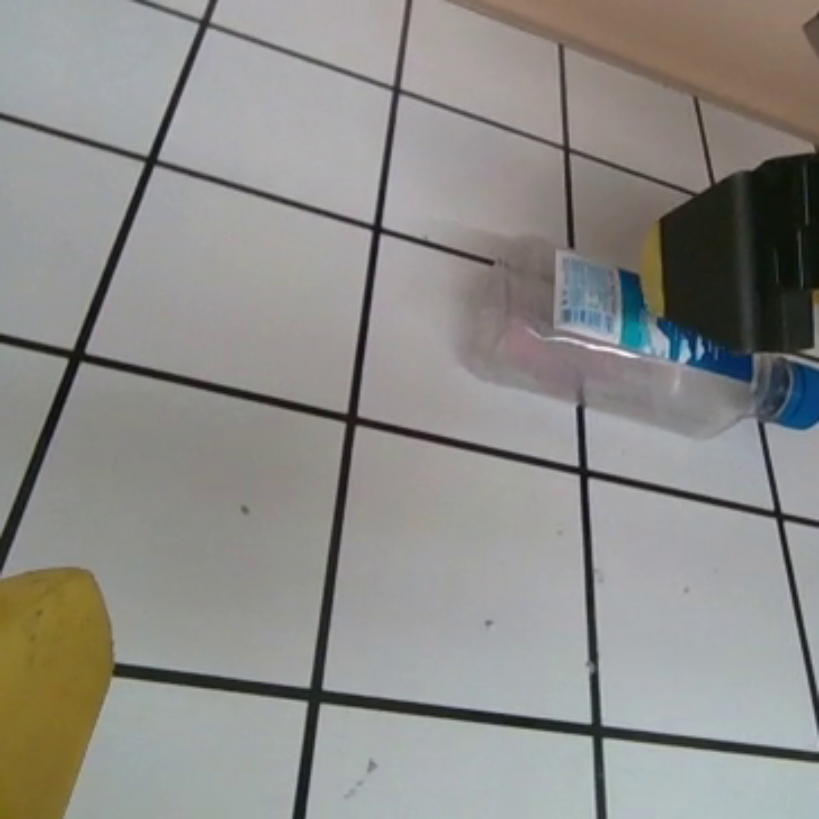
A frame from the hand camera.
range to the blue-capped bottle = 34.8 cm
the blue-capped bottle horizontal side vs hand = right
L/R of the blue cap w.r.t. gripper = right
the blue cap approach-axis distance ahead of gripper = 26.5 cm
